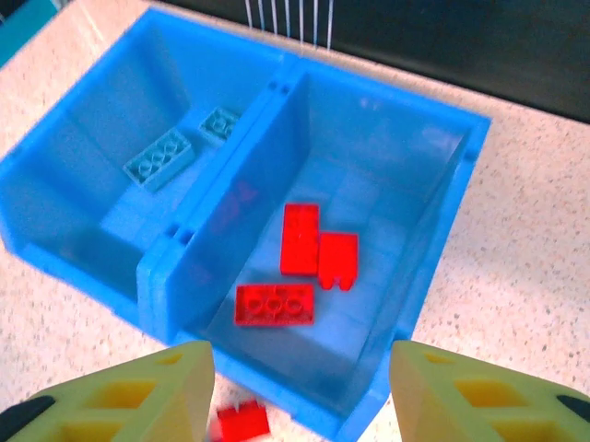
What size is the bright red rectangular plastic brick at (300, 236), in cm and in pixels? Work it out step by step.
Physical span ≈ 6.5 cm
Edge pixels: (298, 274), (302, 204)
Apparent span = √((302 - 298)² + (274 - 204)²) = 70 px
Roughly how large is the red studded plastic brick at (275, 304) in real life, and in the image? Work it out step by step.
Physical span ≈ 6.3 cm
Edge pixels: (236, 305), (312, 304)
Apparent span = √((312 - 236)² + (305 - 304)²) = 76 px
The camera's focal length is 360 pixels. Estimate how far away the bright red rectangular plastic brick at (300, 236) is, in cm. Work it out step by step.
Distance = focal length × physical span / apparent span = 360 × 6.5 / 70 = 33.4 cm
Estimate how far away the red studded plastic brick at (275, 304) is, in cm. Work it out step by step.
Distance = focal length × physical span / apparent span = 360 × 6.3 / 76 = 29.8 cm
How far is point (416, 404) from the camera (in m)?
0.075
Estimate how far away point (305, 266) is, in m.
0.306
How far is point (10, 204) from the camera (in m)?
0.267
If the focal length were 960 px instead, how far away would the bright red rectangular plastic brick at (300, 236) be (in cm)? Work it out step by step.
Distance = focal length × physical span / apparent span = 960 × 6.5 / 70 = 89.1 cm
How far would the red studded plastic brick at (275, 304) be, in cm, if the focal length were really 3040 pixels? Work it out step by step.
Distance = focal length × physical span / apparent span = 3040 × 6.3 / 76 = 252.0 cm
